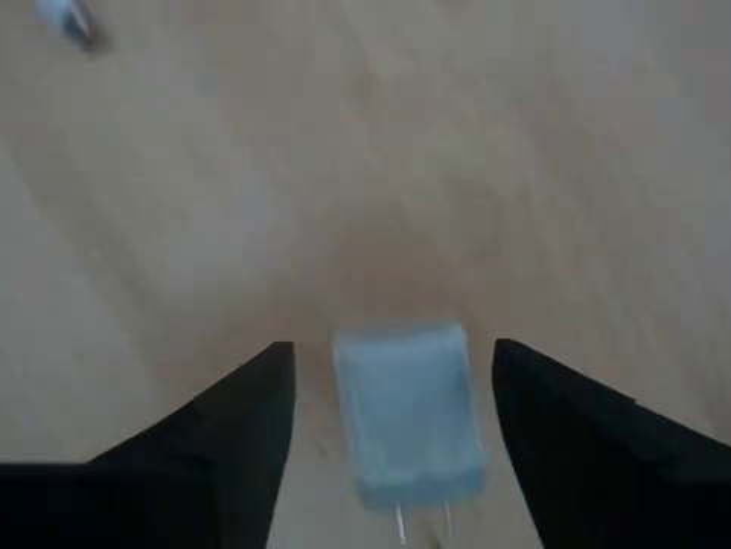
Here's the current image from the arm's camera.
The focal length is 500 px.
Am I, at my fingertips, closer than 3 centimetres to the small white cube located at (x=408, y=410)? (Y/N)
Y
